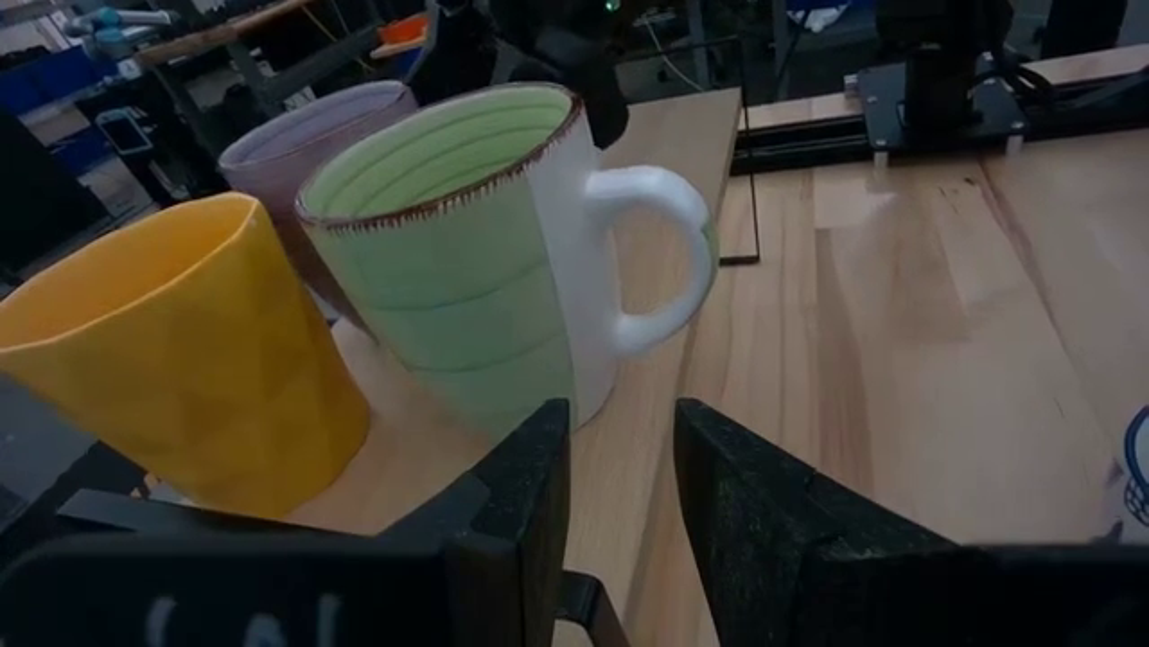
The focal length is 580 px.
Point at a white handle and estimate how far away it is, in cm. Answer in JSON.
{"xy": [640, 186], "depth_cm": 15.8}
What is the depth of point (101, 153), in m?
3.557
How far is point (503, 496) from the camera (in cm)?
6.8
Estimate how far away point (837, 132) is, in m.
0.606
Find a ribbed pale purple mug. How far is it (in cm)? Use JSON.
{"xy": [273, 159], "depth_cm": 21.6}
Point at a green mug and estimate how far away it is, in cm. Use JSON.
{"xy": [460, 212], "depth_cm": 13.8}
